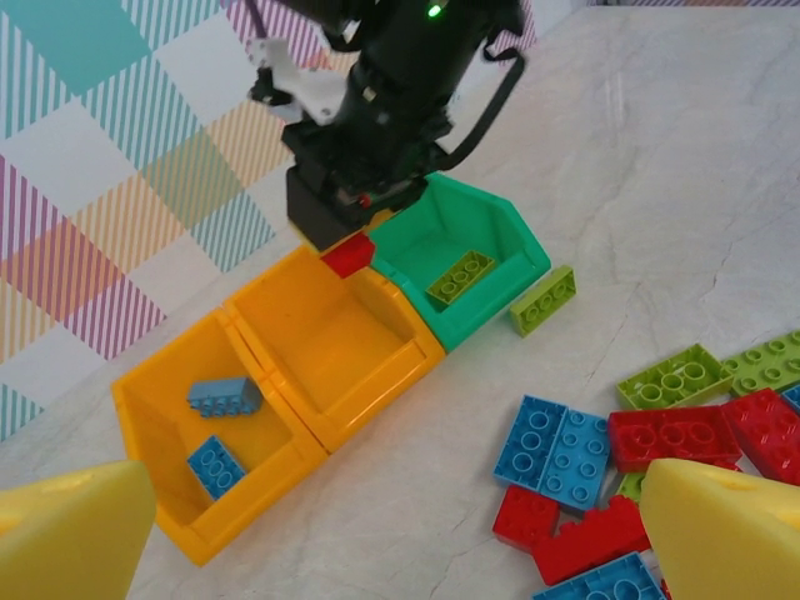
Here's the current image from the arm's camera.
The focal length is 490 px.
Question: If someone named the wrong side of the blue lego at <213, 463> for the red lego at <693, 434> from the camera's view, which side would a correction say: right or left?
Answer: Right.

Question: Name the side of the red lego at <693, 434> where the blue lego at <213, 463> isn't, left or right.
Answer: Right.

